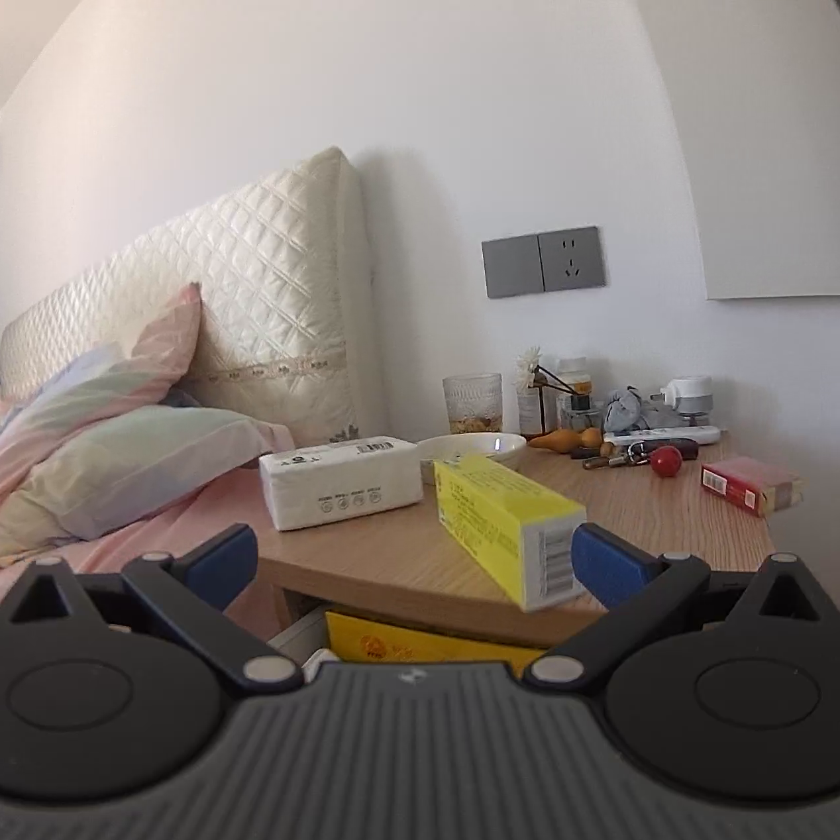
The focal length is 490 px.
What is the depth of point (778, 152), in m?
0.438
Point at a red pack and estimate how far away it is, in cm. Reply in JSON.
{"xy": [745, 487], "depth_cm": 30.2}
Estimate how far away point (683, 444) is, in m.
0.454
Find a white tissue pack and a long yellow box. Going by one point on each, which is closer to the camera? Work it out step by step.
White tissue pack: pixel (341, 481), depth: about 40.3 cm
Long yellow box: pixel (500, 517), depth: about 25.6 cm
Depths: 25.6 < 40.3
Closer: long yellow box
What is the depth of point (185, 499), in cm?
50.9
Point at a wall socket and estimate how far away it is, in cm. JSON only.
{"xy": [543, 262], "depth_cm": 64.4}
